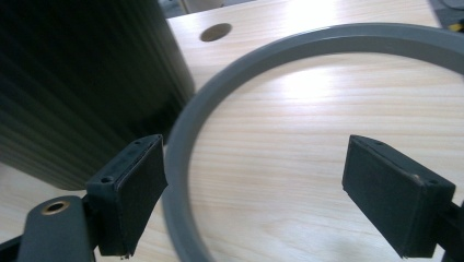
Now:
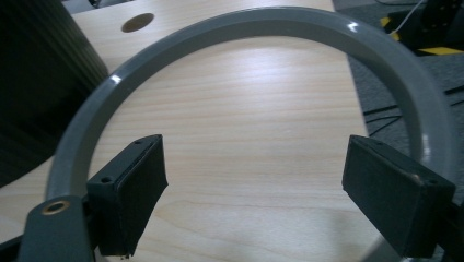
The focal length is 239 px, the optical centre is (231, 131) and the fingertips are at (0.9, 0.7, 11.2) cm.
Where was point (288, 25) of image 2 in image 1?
[388, 42]
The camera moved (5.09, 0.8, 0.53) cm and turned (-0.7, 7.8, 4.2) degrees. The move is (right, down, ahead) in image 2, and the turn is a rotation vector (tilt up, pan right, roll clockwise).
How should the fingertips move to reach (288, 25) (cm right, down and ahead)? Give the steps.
Same point in image 1: (388, 42)
Lens distortion: small
Corrected for the turn = (388, 42) rotated by (0.7, -7.8, -4.2) degrees = (339, 36)
Shift in x = 339 - 288 = 51 px
Pixels from centre = 339 - 231 = 108 px
Depth = (focal length * move right - pixels from centre * move ahead) / shift = (239 * 5.09 - 108 * 0.53) / 51 = (1216.51 - 57.24) / 51 = 1159.27 / 51 = 22.7 cm
Right of the camera = (x - centre x) * depth / focal length = (288 - 231) * 22.7 / 239 = 5.4 cm
Down from the camera = (y - centre y) * depth / focal length = (25 - 131) * 22.7 / 239 = -10.1 cm
Offset = (right, down, depth) - fingertips = (5.4, -10.1, 22.7) - (0.9, 0.7, 11.2) = (4.5, -10.8, 11.5) cm
If I closed now, would that point be between the fingertips? no
